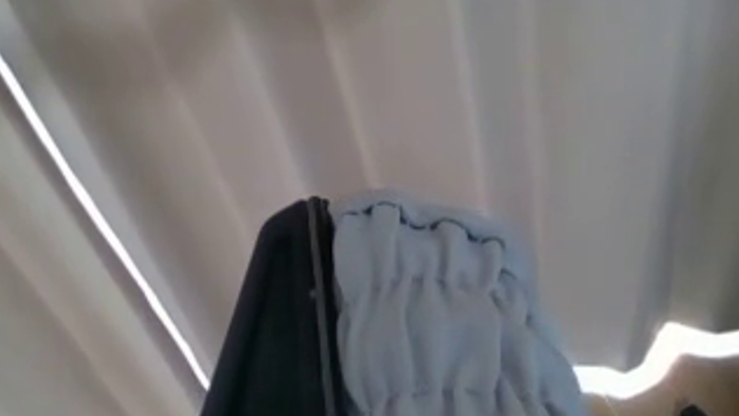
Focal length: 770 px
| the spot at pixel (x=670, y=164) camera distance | 40.1in |
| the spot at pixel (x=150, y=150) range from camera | 29.7in |
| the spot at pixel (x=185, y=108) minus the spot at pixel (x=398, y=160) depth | -5.3in |
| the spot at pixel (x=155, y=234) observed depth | 31.4in |
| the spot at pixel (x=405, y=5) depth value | 29.4in |
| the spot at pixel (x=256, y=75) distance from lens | 28.1in |
